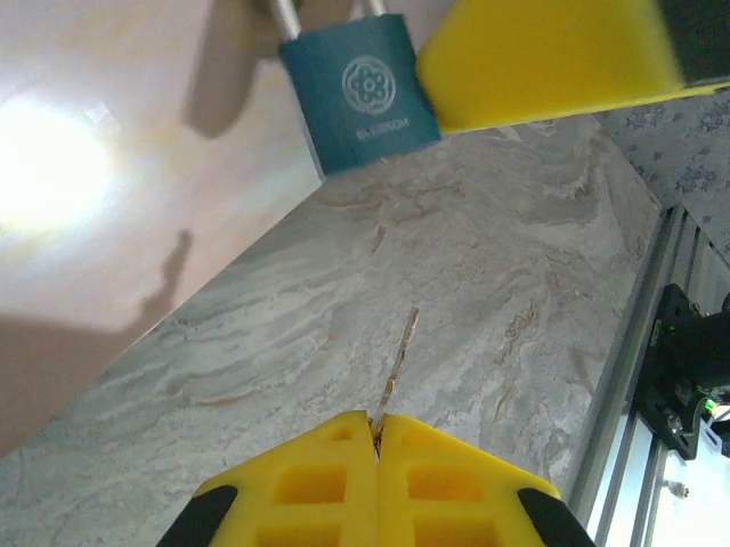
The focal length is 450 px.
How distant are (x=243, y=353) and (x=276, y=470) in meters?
0.146

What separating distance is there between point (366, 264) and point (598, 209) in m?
0.334

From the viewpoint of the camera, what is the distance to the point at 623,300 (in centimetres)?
42.9

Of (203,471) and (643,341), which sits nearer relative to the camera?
(203,471)

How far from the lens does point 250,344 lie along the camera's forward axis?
8.35 inches

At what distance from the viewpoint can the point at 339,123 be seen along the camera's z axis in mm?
80

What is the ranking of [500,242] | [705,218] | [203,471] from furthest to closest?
[705,218], [500,242], [203,471]

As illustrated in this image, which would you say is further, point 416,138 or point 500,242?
point 500,242

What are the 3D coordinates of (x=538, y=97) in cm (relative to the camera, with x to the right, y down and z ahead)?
(2.8, -2.9, 7.4)

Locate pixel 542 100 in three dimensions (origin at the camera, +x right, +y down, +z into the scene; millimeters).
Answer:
(28, -29, 74)

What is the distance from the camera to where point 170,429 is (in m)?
0.179

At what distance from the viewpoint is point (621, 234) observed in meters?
0.488

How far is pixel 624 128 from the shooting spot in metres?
0.637

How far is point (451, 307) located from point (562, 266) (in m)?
0.155

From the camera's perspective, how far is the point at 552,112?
0.074 meters

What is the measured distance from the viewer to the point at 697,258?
1.928ft

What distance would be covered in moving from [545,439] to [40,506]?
270mm
